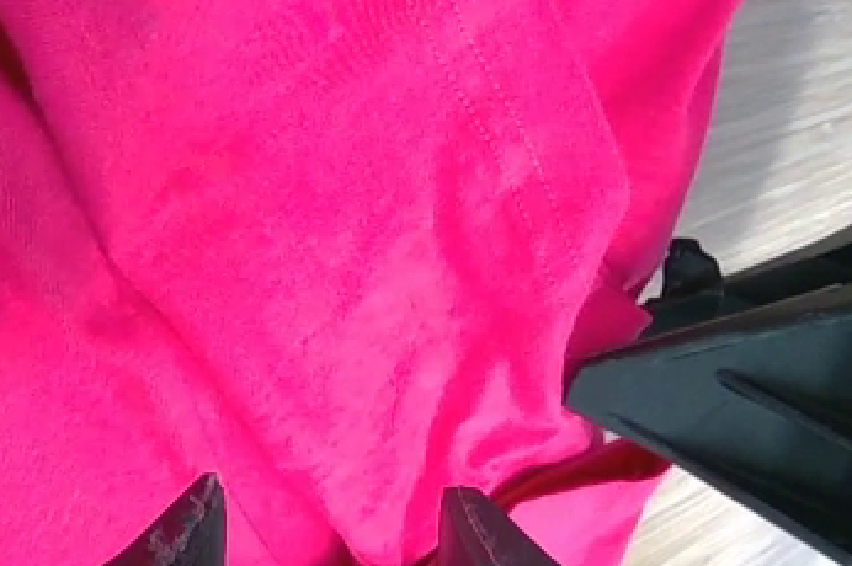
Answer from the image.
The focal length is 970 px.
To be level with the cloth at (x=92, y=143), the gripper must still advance 4.1 cm.
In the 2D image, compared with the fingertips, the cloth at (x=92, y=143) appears higher.
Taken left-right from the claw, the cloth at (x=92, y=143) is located 3.8 cm to the left.
